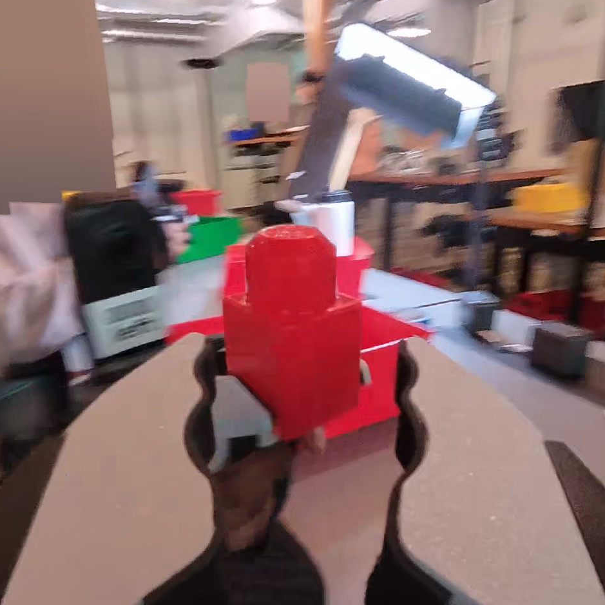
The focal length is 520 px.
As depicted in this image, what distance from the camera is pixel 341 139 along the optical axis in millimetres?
1327

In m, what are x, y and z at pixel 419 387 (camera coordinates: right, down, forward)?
(0.024, 0.018, 0.105)

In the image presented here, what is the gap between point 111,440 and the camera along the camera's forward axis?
8.9 cm

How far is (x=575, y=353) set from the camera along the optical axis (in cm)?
68.0

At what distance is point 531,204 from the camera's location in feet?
8.026

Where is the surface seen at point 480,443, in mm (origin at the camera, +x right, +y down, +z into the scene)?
(32, 25, 89)

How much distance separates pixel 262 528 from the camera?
0.805ft

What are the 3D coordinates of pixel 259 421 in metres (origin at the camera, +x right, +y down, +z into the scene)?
(-0.012, 0.036, 0.150)

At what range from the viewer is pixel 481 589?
0.206 feet

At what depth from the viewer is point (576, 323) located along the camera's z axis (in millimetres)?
1800

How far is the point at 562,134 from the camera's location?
310.2 centimetres

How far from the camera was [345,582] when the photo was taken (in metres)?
0.363
